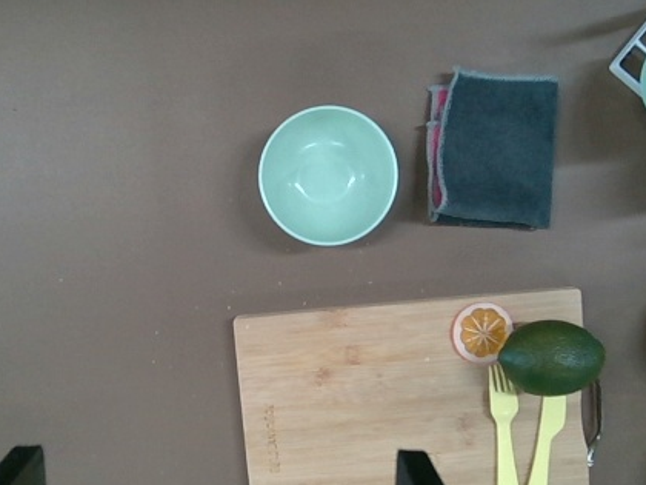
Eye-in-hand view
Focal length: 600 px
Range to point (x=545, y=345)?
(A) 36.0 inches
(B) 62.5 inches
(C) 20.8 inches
C
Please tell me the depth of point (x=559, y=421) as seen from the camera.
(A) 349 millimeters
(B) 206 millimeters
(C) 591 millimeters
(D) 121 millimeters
C
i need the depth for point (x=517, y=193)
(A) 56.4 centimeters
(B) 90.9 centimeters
A
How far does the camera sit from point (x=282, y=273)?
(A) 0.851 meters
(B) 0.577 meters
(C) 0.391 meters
B
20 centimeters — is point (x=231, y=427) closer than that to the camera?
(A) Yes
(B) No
B
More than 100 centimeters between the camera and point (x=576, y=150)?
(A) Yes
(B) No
B
